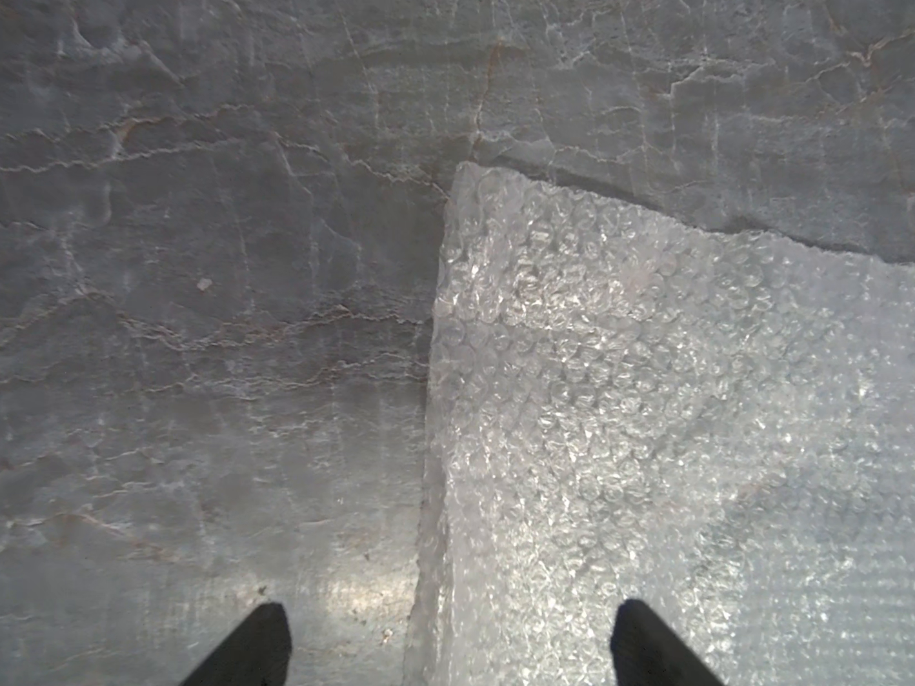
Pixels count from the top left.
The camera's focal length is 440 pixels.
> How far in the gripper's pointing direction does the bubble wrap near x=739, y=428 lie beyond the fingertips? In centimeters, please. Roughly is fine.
About 11 cm.
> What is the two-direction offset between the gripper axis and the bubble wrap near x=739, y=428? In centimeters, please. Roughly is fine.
14 cm right, 2 cm down.
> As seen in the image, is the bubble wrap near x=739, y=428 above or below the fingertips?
Above.
